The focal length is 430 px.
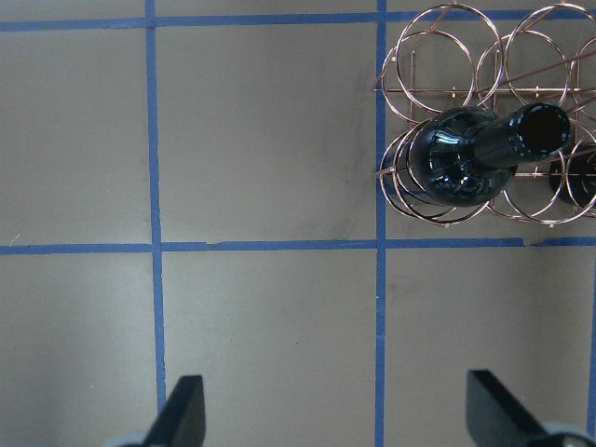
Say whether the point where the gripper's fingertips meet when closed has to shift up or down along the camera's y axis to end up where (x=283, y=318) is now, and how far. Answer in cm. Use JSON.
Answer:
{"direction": "down", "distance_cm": 4.8}

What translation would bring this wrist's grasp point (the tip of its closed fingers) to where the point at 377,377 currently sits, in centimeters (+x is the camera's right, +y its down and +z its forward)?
(7.1, 11.5, 31.9)

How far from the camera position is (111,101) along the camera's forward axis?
457 millimetres

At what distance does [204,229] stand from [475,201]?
0.283 metres

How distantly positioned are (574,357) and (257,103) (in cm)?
44.4

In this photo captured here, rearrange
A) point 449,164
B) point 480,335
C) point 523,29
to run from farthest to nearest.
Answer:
point 480,335
point 523,29
point 449,164

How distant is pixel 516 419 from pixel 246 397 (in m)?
0.415

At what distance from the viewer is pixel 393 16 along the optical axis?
44.7 centimetres

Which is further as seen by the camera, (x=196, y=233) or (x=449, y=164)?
(x=196, y=233)

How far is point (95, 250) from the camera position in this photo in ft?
1.541

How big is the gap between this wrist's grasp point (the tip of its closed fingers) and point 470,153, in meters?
0.175

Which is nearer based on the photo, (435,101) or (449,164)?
(449,164)

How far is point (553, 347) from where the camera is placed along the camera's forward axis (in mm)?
473

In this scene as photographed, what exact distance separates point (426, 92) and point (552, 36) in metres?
0.145

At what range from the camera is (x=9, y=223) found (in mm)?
469

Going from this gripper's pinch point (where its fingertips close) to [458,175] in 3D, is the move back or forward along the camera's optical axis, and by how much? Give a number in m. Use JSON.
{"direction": "forward", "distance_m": 0.126}

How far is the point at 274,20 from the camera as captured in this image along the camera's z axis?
44.9 centimetres

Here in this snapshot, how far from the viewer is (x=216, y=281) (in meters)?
0.472

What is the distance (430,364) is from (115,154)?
0.413 metres

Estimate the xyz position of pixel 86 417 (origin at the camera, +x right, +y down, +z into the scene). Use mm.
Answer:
(-247, 224, 486)

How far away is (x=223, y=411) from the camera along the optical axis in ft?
1.587

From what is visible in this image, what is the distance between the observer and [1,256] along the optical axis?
1.549ft

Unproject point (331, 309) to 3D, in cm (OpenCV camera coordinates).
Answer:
(3.0, 9.8, 47.3)

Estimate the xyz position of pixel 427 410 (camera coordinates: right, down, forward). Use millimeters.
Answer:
(139, 212, 481)

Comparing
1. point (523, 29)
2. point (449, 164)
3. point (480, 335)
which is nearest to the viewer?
point (449, 164)

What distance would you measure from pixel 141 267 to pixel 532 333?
0.436 metres
